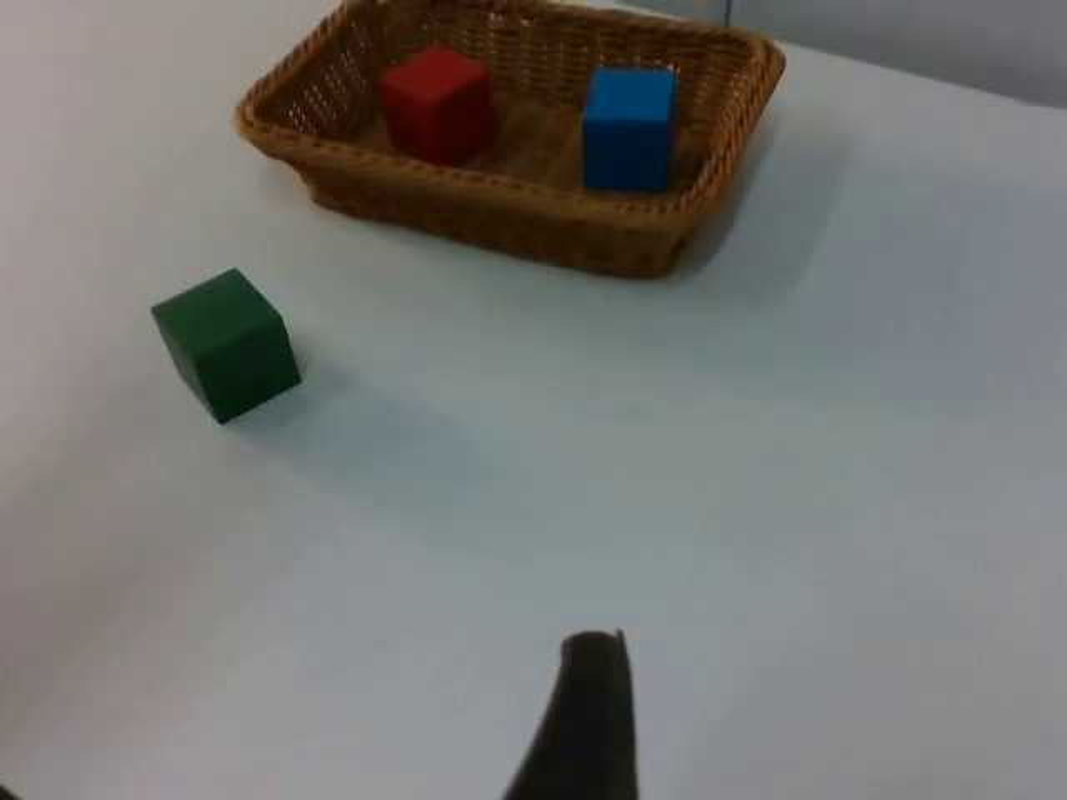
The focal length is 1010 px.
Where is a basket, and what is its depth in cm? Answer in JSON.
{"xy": [502, 207], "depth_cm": 54.4}
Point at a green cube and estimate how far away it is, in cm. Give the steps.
Pixel: (227, 345)
Edge pixels: (200, 286), (259, 404)
Size in pixels = sqrt((259 - 200)^2 + (404 - 286)^2) = 132 px
True size: about 6.7 cm
Depth = focal length * true size / size in pixels = 1010 * 6.7 / 132 = 51.3 cm
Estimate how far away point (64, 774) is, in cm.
40.9
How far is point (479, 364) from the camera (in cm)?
54.5
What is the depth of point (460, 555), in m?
0.465
